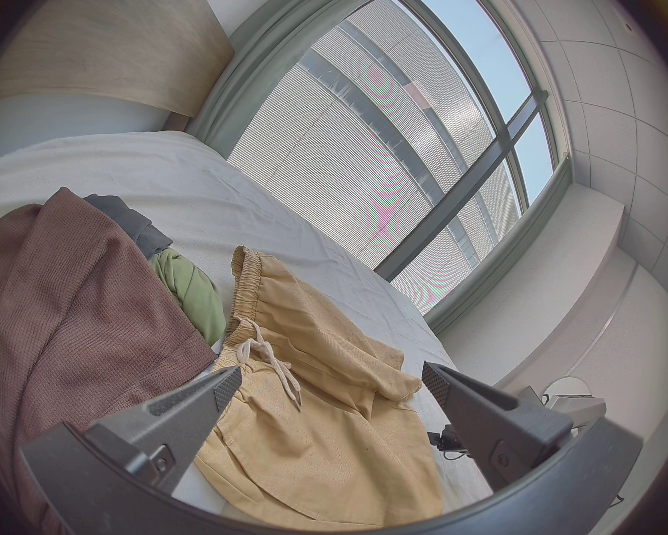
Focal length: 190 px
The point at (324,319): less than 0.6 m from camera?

Yes.

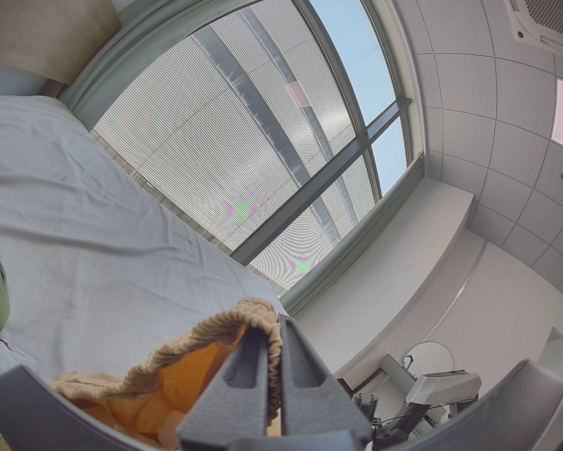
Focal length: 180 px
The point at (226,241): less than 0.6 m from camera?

No.

